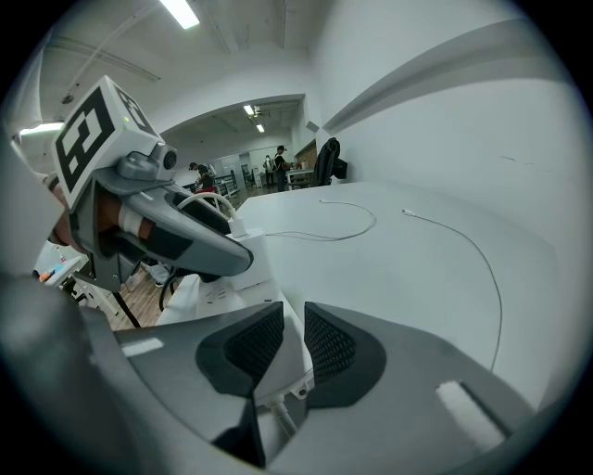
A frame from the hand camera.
[request] If you stretched a string from the power strip at (288, 352) straight to point (316, 134), how long would it be in meters? A rough figure will do.
[reply] 3.1 m
[request] If you stretched a string from point (400, 275) straight to point (189, 132), how long would it be in meters? A rough figure will do.
[reply] 7.3 m
[request] If you stretched a string from point (387, 250) straight to point (210, 161), how long would it be in meters? A rough figure will do.
[reply] 6.7 m
[request] If you stretched a string from point (414, 319) straight to point (233, 168), how long would it be in meters? A rough figure will do.
[reply] 6.3 m
[request] For this image, is the camera closer to point (414, 319) or not, when compared with point (387, 250)?
[reply] yep
[request] In this photo, does point (210, 161) lie less than 2 m from the point the shot was taken from?
[reply] nope
